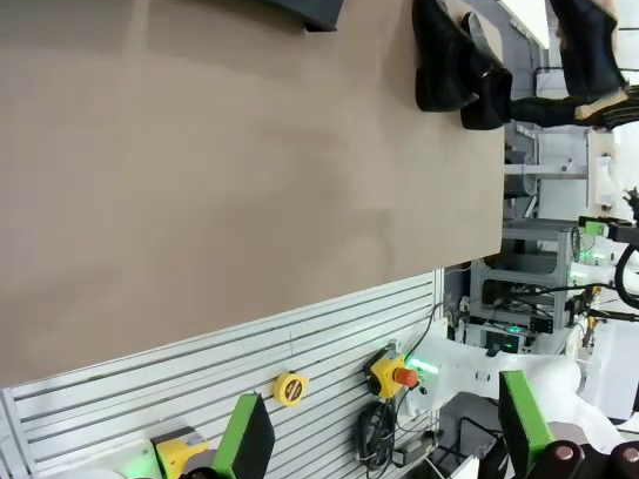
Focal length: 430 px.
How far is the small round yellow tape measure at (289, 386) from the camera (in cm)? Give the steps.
Real size ≈ 5.6 cm
Endpoints: (283, 403), (295, 373)
Apparent size = √((295 − 283)² + (403 − 373)²) = 32 px
Distance from the camera = focal length × real size ÷ apparent size = 430 × 5.6 ÷ 32 = 75.2 cm
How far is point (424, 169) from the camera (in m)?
0.758
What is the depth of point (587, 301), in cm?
270.8
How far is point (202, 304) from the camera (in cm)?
44.2
